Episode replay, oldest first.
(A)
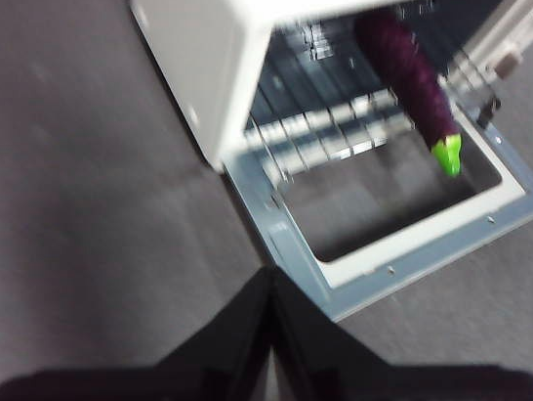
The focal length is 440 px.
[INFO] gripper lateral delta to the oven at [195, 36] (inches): 2 left
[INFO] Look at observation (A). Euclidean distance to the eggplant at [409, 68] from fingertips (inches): 12
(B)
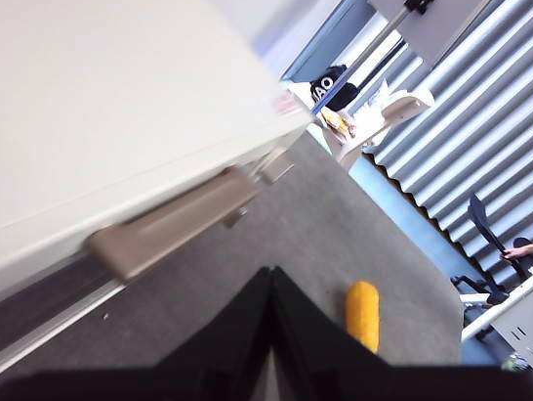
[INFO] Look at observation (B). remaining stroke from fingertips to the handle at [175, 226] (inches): 4
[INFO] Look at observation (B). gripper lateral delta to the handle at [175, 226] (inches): 2 left
